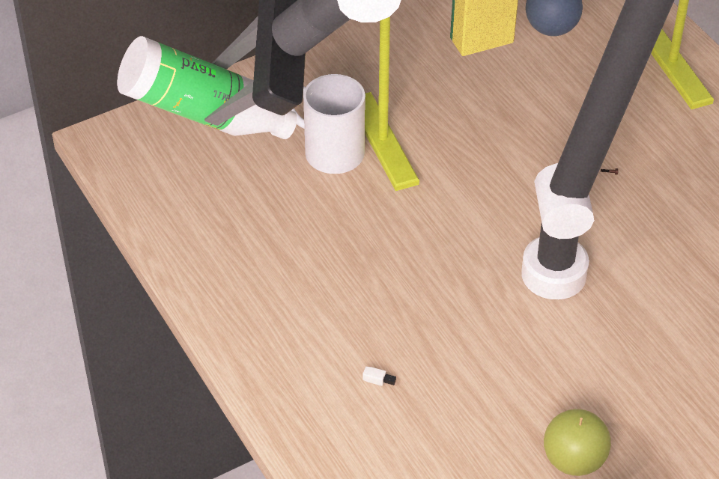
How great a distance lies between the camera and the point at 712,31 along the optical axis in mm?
3522

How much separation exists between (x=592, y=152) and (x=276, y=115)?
32.6 cm

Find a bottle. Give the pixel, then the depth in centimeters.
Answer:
(192, 89), 164.9 centimeters

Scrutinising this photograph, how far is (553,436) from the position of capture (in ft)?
5.684

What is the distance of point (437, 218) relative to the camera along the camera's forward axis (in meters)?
1.997

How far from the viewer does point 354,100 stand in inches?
80.07

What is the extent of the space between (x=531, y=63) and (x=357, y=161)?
0.284 m

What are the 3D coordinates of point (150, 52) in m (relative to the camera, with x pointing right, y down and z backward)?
(-0.198, -0.177, -1.626)

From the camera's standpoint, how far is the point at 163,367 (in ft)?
8.290

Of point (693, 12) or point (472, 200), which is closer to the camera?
point (472, 200)

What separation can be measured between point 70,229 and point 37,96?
24.4cm

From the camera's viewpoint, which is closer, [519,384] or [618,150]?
[519,384]

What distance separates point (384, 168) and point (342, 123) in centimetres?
9.1

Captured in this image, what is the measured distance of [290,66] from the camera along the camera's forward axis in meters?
1.579

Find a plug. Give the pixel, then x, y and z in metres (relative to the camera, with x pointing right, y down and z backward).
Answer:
(377, 376), at (0.020, 0.146, -1.830)

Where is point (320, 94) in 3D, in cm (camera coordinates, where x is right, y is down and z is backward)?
(-4.7, -17.2, -203.4)

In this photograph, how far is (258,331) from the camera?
1885mm

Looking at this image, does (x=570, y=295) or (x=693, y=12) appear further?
(x=693, y=12)

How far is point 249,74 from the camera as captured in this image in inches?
84.91
